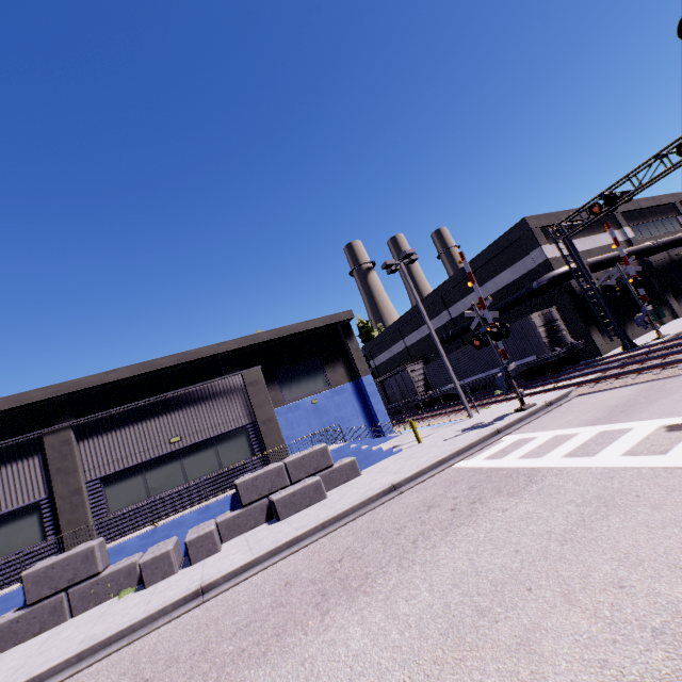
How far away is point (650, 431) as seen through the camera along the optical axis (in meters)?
7.90

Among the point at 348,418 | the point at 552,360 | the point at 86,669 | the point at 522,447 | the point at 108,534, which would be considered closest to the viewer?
the point at 86,669

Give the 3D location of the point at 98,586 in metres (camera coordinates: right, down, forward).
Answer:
(-7.70, 7.81, 10.84)

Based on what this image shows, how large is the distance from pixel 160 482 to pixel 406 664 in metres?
13.8

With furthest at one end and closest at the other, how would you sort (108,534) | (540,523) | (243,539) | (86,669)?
1. (108,534)
2. (243,539)
3. (86,669)
4. (540,523)

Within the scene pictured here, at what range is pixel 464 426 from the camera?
16656 mm

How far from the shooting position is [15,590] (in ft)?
35.7

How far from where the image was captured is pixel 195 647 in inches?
248

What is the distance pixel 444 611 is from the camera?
15.1ft

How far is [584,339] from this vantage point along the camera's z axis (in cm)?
2316

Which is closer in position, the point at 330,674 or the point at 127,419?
the point at 330,674

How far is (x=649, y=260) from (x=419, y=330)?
2054cm

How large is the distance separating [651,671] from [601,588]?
115cm

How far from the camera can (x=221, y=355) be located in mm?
24781

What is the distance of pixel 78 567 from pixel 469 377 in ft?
82.3

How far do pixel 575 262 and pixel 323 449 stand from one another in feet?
63.6

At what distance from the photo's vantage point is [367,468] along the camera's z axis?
1588cm

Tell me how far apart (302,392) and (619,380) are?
19.3m

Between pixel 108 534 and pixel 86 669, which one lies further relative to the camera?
pixel 108 534

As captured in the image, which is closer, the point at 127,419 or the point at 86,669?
the point at 86,669

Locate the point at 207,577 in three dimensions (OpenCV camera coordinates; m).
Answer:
(-3.62, 6.39, 9.23)

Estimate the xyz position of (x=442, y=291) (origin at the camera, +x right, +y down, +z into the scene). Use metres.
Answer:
(10.03, -4.89, 33.62)

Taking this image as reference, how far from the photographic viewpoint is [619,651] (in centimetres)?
315
